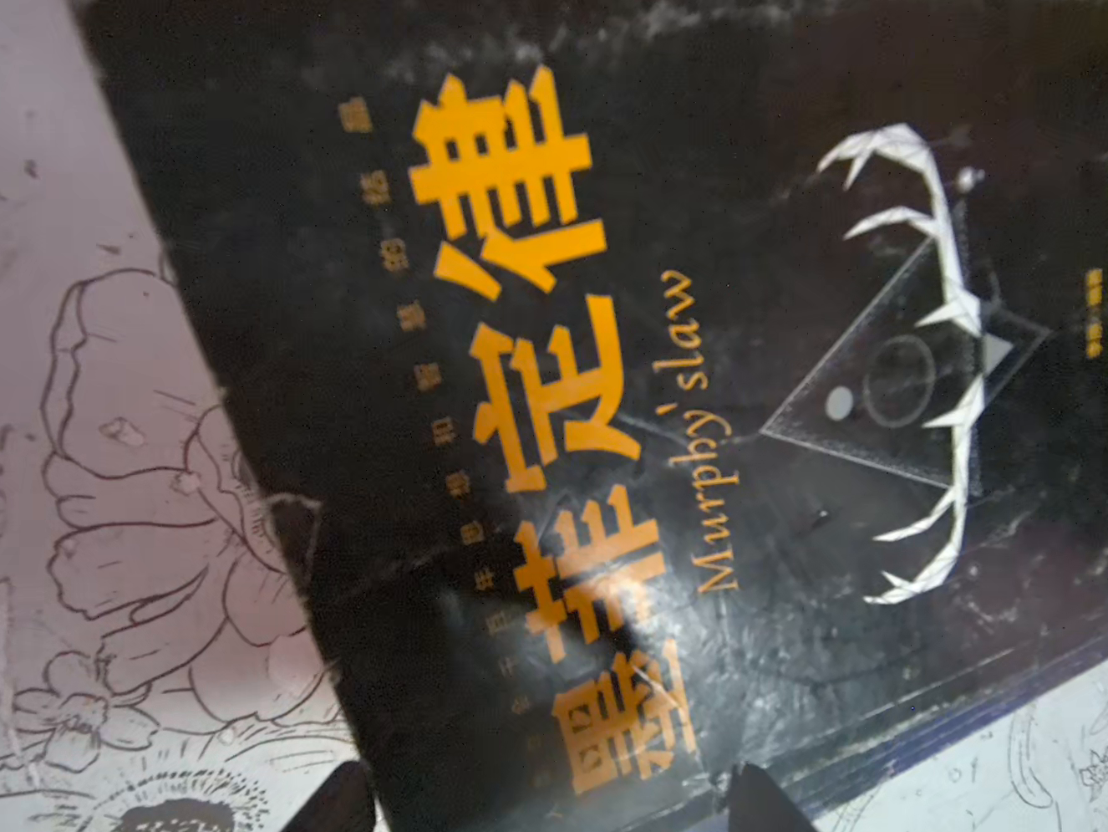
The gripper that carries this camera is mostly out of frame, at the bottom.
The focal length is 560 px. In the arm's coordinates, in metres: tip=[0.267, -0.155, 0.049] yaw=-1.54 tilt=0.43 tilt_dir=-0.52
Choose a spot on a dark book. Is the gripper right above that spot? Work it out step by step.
Dark book: pixel (723, 321)
Going straight down, the gripper lands at: (534, 769)
Error right in the picture ≈ 0.032 m
Error up in the picture ≈ 0.075 m
Picture right, in the arm's axes = (cos(yaw), sin(yaw)) = (cos(-1.54), sin(-1.54)) = (0.031, -1.000)
Picture up, in the arm's axes = (-sin(yaw), cos(yaw)) = (1.000, 0.031)
Move = error right × picture right + error up × picture up = 0.032 × (0.031, -1.000) + 0.075 × (1.000, 0.031) = (0.076, -0.030) m
Goal = tip + move = (0.267, -0.155) + (0.076, -0.030) = (0.343, -0.185) m
Length of the move = √(0.076² + (-0.030)²) = 0.082 m
Lined up (within 0.02 m)? 0.082 ≥ 0.02, so no
